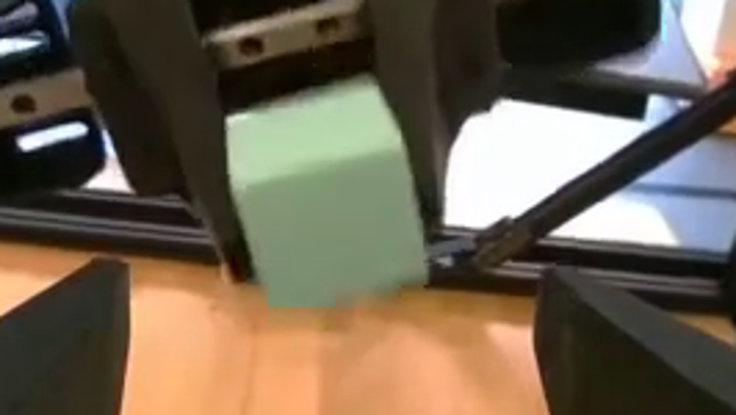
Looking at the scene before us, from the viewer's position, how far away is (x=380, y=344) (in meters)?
0.682

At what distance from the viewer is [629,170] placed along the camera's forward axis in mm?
707

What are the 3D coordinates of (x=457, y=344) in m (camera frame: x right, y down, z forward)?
(0.064, 0.102, 0.695)

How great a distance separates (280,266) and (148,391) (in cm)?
46.8

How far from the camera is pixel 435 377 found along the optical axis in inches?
25.81

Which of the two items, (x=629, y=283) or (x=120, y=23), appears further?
(x=629, y=283)

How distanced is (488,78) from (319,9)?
0.047m

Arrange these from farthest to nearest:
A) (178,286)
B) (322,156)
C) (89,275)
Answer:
1. (178,286)
2. (322,156)
3. (89,275)

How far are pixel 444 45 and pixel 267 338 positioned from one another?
48.8 cm

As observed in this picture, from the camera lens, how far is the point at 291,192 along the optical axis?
160mm

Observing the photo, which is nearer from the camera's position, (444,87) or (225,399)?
(444,87)

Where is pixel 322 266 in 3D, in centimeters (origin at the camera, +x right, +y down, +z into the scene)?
(-0.9, 1.1, 16.8)

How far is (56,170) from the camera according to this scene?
0.250m

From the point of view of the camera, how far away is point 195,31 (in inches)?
8.65

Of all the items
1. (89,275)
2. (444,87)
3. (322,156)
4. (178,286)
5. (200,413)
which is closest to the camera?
(89,275)

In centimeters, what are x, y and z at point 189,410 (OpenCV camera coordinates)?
(-12.0, 13.4, 59.1)

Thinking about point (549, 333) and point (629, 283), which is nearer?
point (549, 333)

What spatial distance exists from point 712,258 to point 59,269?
54.7 centimetres

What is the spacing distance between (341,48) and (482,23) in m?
0.036

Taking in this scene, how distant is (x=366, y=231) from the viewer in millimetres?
165

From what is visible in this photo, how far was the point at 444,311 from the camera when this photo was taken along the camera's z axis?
729mm

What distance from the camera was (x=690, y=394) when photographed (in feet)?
0.252

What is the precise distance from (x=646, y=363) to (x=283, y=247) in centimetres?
9.2
